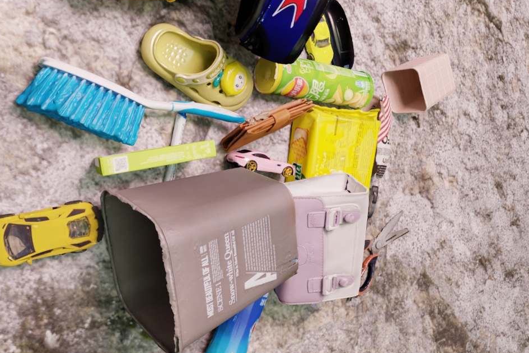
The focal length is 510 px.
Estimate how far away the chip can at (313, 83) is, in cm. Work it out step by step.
Edge pixels: (254, 71), (373, 90)
Actual span parallel to the image plane ≈ 20.9 cm
Span in the image = √((373 - 254)² + (90 - 71)²) = 121 px
Depth = focal length × actual span / span in the image = 510 × 20.9 / 121 = 88.1 cm
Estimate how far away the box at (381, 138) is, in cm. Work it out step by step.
Edge pixels: (373, 97), (385, 170)
Actual span parallel to the image plane ≈ 14.2 cm
Span in the image = √((385 - 373)² + (170 - 97)²) = 74 px
Depth = focal length × actual span / span in the image = 510 × 14.2 / 74 = 97.9 cm
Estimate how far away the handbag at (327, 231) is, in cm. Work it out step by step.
Edge pixels: (330, 174), (318, 303)
Actual span parallel to the image plane ≈ 21.0 cm
Span in the image = √((330 - 318)² + (303 - 174)²) = 130 px
Depth = focal length × actual span / span in the image = 510 × 21.0 / 130 = 82.4 cm
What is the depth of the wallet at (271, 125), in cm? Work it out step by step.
Edge pixels: (220, 144), (312, 102)
Actual span parallel to the image plane ≈ 16.2 cm
Span in the image = √((312 - 220)² + (144 - 102)²) = 101 px
Depth = focal length × actual span / span in the image = 510 × 16.2 / 101 = 81.8 cm
